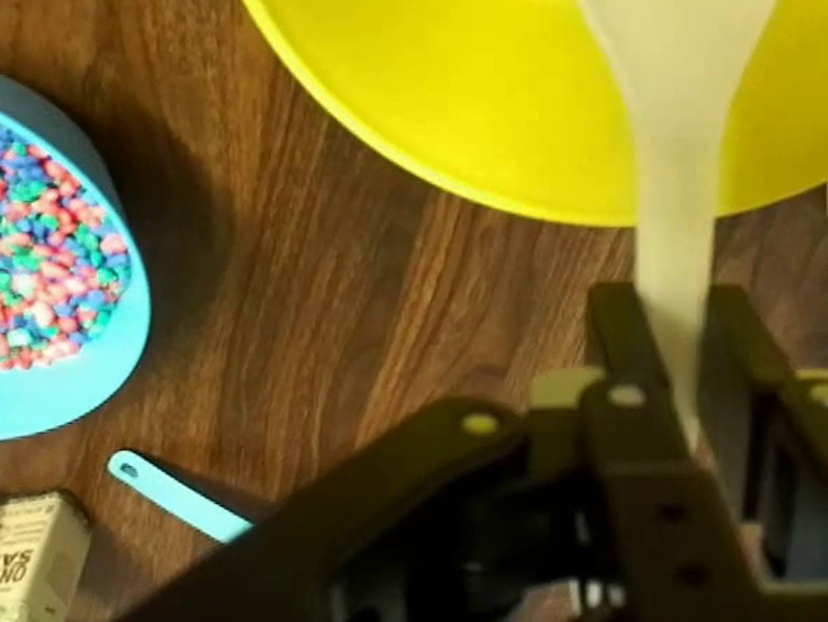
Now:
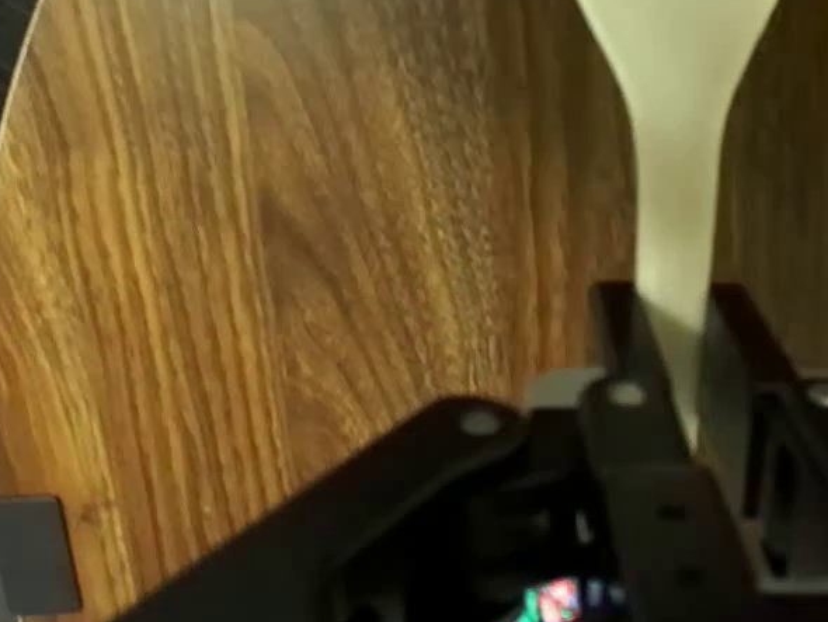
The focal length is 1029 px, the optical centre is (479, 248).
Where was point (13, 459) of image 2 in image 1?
out of view
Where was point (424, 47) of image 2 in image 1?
out of view
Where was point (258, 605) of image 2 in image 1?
on the gripper
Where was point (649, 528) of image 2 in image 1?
on the gripper
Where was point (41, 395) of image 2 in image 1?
out of view
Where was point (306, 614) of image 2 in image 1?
on the gripper
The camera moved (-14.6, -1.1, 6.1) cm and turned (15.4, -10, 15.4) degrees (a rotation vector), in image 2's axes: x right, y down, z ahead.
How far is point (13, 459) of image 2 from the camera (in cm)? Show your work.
In image 1: out of view, so can't triangulate
Depth ≈ 35.7 cm
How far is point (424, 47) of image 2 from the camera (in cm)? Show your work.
In image 1: out of view, so can't triangulate
Depth ≈ 30.7 cm
